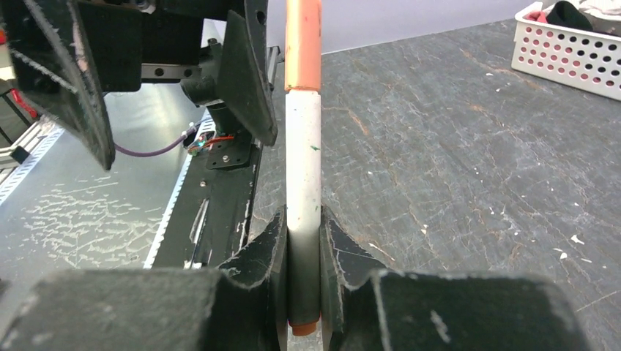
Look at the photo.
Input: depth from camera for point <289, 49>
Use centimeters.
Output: 10.4
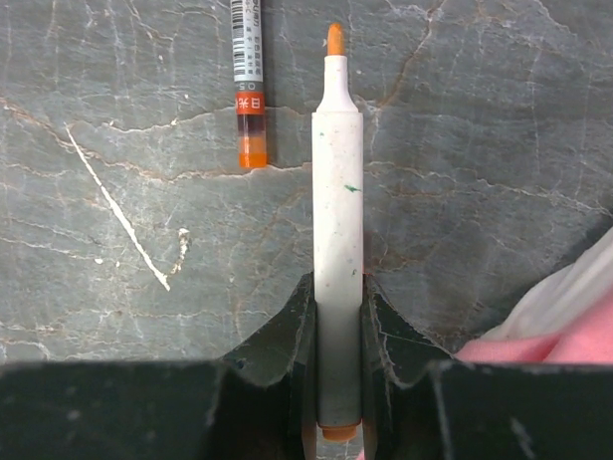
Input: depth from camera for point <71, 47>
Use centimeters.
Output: 15.5
